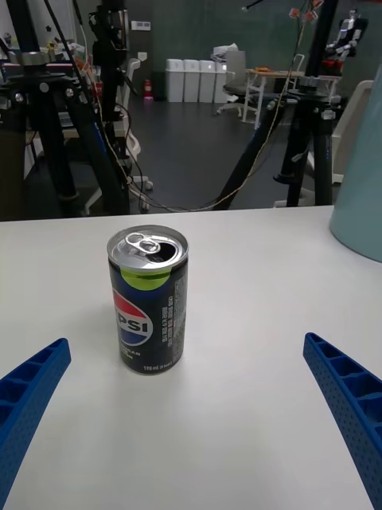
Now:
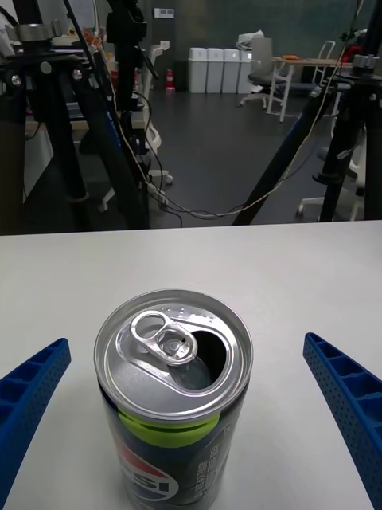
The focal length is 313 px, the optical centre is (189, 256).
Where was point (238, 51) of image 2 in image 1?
[213, 62]
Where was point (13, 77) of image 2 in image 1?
[17, 95]
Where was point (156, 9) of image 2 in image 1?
[133, 22]
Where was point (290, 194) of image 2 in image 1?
[264, 198]
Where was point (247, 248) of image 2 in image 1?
[208, 226]
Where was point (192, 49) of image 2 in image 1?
[169, 60]
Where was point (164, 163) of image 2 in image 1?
[144, 170]
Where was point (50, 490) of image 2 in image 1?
[74, 360]
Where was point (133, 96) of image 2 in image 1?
[115, 109]
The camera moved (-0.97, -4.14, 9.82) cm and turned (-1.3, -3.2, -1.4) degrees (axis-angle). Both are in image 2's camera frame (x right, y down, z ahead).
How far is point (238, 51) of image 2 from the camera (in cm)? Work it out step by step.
Match in image 1: (213, 62)
Lens distortion: small
Without the rotation = (213, 62) rotated by (1.3, 3.2, 1.4) degrees = (236, 52)
Parallax in x = 236 - 238 = -2 px, too small to triangulate
Depth by eye ~ 547.0 cm
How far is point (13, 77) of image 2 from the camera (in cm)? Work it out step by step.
Match in image 1: (17, 95)
Lens distortion: small
Without the rotation = (17, 95) rotated by (1.3, 3.2, 1.4) degrees = (41, 87)
Parallax in x = 41 - 13 = 28 px
Pixels from centre = 41 - 189 = -148 px
Depth = (focal length * move right - pixels from centre * move ahead) / parallax = (313 * (-0.97) - (-148) * 9.82) / 28 = (-303.61 - (-1453.36)) / 28 = 1149.75 / 28 = 41.1 cm
